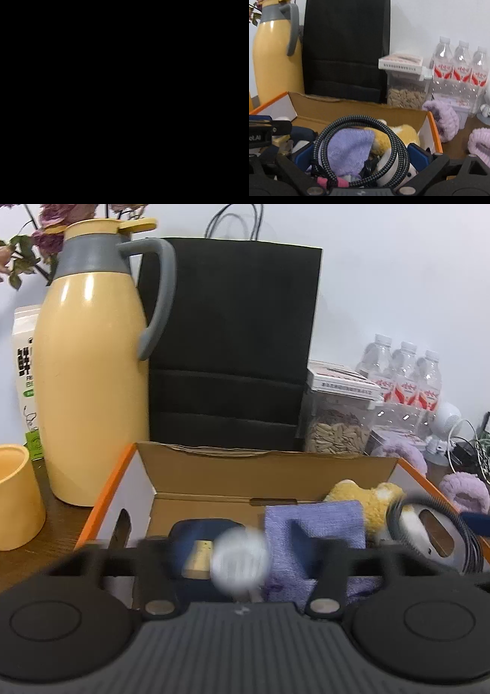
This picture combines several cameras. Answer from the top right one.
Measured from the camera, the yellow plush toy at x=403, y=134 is 9.4 in away.
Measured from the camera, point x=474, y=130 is 10.7 in away.
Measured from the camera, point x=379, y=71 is 15.5 in away.
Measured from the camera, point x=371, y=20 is 14.0 in away.
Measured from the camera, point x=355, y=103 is 12.4 in away.
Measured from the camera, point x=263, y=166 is 2.7 in away.
